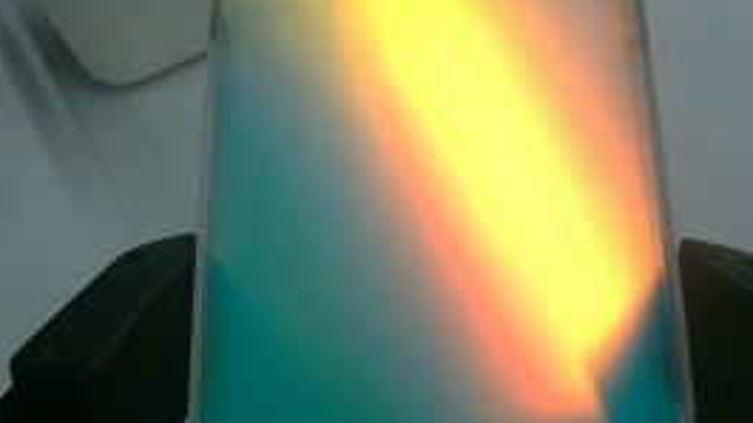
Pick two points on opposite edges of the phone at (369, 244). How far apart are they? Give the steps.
Real span ≈ 6.2 cm
Endpoints: (206, 244), (669, 244)
Span in pixels = 669 - 206 = 463 px
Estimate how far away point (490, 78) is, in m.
0.085
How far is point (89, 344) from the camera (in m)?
0.064
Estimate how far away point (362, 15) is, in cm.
8.8
